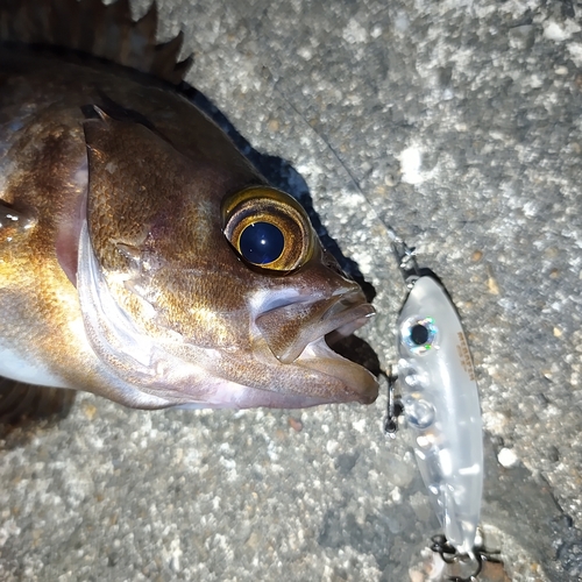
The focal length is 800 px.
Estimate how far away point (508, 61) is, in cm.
13.5
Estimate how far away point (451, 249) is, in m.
0.142
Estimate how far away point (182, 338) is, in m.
0.110
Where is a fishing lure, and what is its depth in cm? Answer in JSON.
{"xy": [440, 409], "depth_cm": 14.1}
